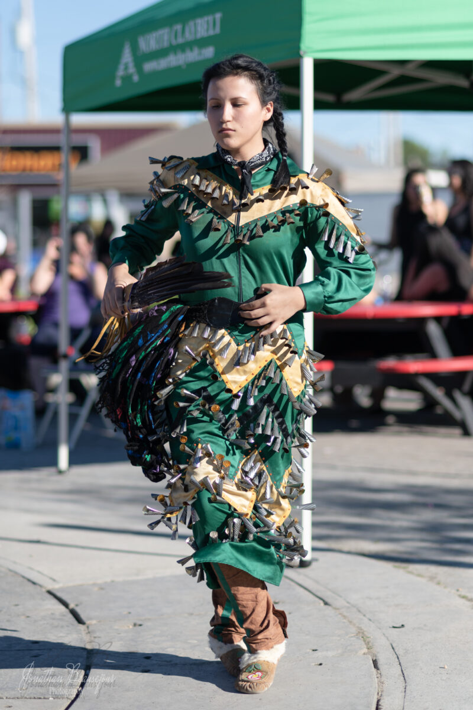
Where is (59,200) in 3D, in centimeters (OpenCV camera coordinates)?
(-638, -557, 7100)

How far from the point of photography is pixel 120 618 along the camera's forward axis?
7684mm

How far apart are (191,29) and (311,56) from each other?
1.99 meters

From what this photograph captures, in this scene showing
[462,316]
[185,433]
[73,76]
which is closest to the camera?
[185,433]

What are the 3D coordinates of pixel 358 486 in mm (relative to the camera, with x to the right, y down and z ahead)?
(806, 869, 13070)

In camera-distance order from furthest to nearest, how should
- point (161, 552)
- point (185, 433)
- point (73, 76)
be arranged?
1. point (73, 76)
2. point (161, 552)
3. point (185, 433)

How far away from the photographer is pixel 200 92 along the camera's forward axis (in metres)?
14.9

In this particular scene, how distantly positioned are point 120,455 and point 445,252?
3.73 m

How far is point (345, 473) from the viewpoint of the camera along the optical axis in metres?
14.0

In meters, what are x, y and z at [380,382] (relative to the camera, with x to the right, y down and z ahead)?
(1.21, 0.23, 16.52)

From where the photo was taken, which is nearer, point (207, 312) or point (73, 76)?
point (207, 312)

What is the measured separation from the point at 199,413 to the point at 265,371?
239 mm

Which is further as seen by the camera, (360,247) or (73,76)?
(73,76)

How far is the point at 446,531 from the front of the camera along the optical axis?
34.9 ft

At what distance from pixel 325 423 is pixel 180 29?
8.06 metres

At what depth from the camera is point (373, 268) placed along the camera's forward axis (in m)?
6.37

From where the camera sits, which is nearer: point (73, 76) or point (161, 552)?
point (161, 552)

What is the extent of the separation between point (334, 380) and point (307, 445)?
10.5 m

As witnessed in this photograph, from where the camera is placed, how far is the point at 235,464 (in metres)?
5.97

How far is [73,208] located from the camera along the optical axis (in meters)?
69.9

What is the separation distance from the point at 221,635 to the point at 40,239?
208ft

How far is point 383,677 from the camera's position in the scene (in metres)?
6.43

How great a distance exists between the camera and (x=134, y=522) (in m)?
11.1
